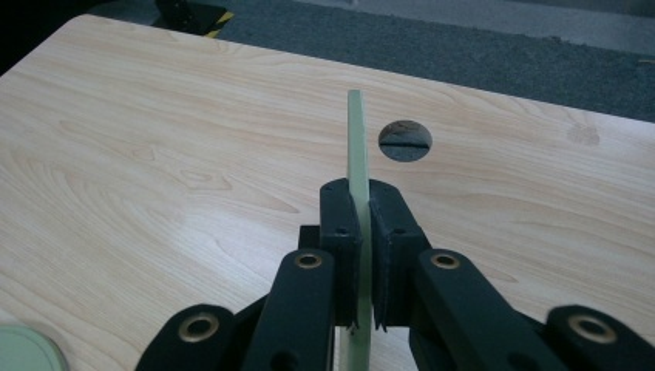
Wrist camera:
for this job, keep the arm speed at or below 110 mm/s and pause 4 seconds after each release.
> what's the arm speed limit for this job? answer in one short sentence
the arm speed limit is 110 mm/s.
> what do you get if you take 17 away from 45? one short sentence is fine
45 minus 17 is 28.
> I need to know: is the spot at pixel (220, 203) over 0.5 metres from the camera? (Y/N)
N
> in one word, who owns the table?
unknown
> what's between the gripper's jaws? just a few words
a thin, pale green flat object
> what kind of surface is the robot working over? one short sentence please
it's working over a light table with a wood-grain top.
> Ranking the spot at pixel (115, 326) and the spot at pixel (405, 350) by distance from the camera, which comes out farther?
the spot at pixel (115, 326)
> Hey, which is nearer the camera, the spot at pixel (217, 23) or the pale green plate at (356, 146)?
the pale green plate at (356, 146)
